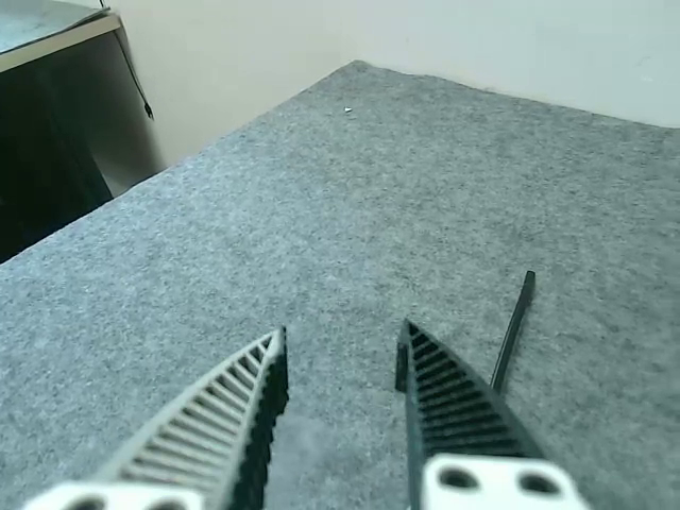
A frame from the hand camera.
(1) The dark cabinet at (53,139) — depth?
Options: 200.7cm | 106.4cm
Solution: 106.4cm
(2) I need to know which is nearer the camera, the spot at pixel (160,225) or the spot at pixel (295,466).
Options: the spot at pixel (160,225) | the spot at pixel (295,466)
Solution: the spot at pixel (295,466)
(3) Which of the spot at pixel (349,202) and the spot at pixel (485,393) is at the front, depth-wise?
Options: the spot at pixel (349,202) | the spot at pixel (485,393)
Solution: the spot at pixel (485,393)
